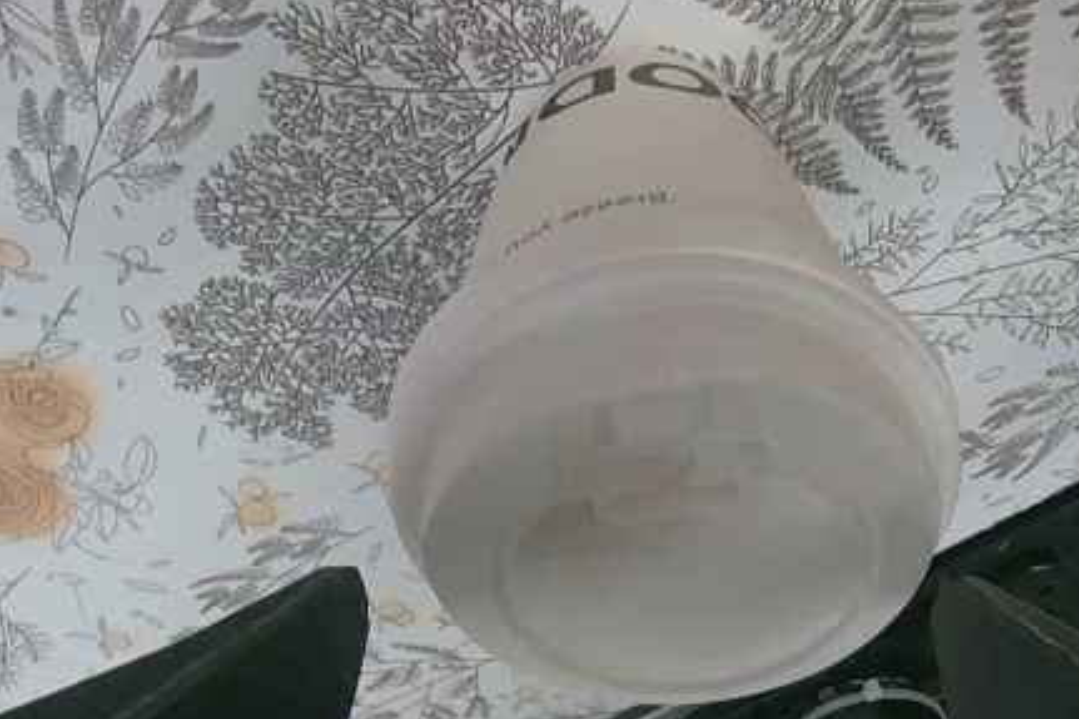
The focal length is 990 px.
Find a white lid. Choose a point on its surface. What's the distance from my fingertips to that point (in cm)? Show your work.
Where the fingertips would meet: at (649, 594), depth ≈ 14.9 cm
White lid: at (674, 464), depth ≈ 12.8 cm
Ahead = object depth - fingertip depth = 12.8 - 14.9 = -2.1 cm
Right of the fingertips ≈ 0.3 cm
Down from the fingertips ≈ -1.9 cm
Total distance = √(ahead² + right² + down²) = √((-2.1)² + 0.3² + (-1.9)²) = 2.8 cm
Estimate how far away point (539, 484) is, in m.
0.130
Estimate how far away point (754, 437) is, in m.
0.126
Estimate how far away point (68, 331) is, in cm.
25.8
